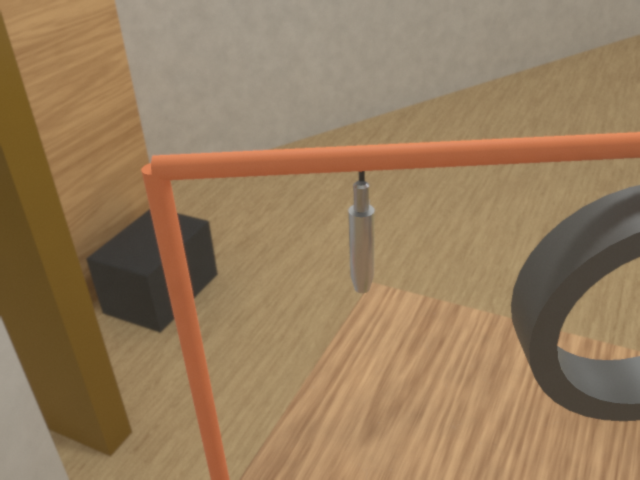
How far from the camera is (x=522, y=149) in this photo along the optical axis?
21.7 centimetres

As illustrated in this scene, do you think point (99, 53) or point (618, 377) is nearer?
point (618, 377)

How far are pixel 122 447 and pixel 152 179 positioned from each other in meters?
1.636

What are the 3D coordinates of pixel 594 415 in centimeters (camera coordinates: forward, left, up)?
(26.0, -10.9, -6.9)

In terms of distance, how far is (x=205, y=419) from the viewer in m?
0.287

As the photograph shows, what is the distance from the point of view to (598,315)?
202.3 cm

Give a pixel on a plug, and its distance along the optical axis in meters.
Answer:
(361, 238), 0.232 meters

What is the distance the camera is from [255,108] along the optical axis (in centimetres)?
292.2

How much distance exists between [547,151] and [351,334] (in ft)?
1.501

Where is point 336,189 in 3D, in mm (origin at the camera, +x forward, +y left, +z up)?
(2729, -68, 210)

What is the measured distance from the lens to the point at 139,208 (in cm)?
228.2

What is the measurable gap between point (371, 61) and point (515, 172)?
2.917 feet

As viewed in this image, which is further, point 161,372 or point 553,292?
point 161,372

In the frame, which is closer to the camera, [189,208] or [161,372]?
[161,372]

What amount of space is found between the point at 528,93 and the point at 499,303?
5.804ft

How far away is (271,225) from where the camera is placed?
252.5 centimetres

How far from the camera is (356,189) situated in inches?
8.81

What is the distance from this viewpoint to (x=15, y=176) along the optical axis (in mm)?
1215
